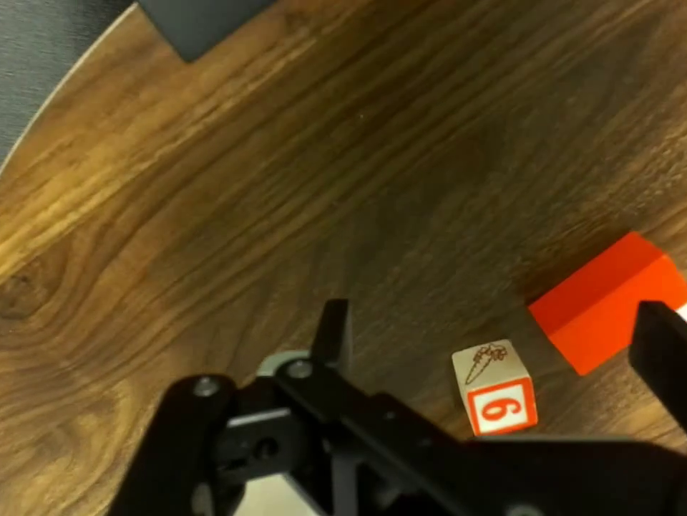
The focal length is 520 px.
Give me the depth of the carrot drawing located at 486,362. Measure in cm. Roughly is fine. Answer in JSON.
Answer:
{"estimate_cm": 24}
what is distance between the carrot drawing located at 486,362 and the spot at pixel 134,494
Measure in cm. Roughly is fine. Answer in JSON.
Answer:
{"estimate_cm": 19}
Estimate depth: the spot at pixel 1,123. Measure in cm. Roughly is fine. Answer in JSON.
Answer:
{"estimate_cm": 86}
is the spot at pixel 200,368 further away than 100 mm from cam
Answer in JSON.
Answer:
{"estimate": true}
